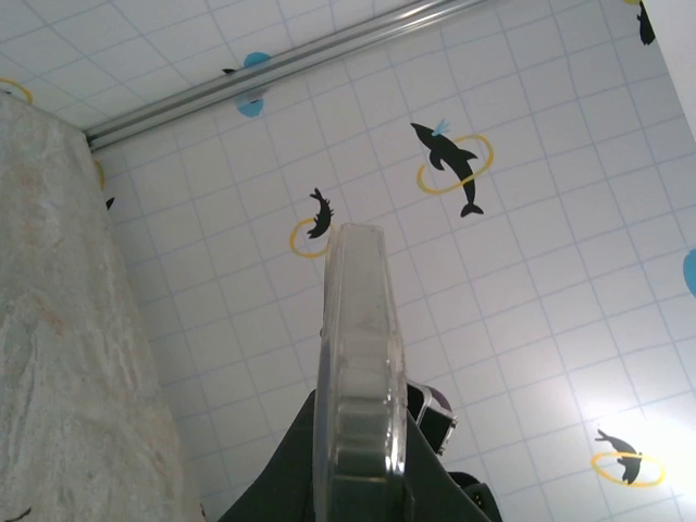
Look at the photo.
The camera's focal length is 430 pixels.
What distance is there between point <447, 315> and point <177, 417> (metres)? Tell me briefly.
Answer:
Straight-line distance, point <447, 315> to point <177, 417>: 0.493 m.
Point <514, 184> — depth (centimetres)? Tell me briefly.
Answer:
The range from the camera to point <514, 184> is 70.7 cm.
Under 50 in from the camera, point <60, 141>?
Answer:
yes
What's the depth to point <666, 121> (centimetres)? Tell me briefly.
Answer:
The range from the camera to point <666, 121> is 69.2 cm.
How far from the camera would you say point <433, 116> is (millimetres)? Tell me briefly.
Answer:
The estimated depth of point <433, 116> from the camera is 718 mm.
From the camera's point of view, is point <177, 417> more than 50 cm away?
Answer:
yes
